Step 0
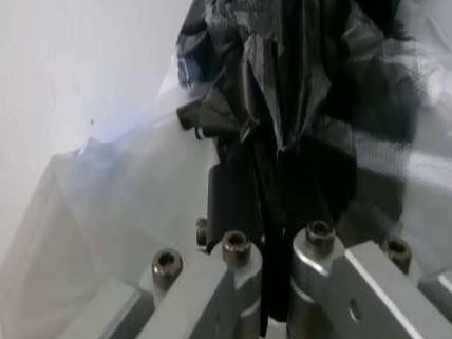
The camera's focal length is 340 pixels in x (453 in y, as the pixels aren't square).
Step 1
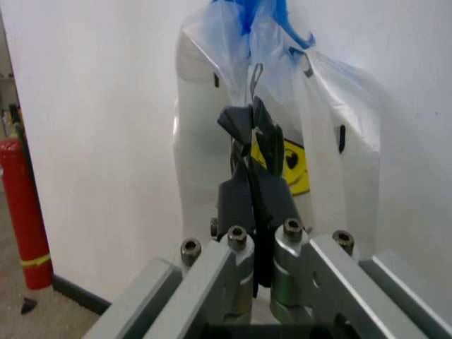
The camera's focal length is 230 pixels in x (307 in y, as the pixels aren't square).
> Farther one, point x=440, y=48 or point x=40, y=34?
Farther: point x=40, y=34
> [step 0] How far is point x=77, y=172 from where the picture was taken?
About 8.5 inches from the camera.
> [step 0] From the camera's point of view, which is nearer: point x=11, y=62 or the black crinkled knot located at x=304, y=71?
The black crinkled knot located at x=304, y=71 sits closer.
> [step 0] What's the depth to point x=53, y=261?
Estimated at 9.6 inches.
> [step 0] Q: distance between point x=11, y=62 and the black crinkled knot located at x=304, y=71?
8.4 inches
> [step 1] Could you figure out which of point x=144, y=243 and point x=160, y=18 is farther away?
Point x=144, y=243 is deeper.
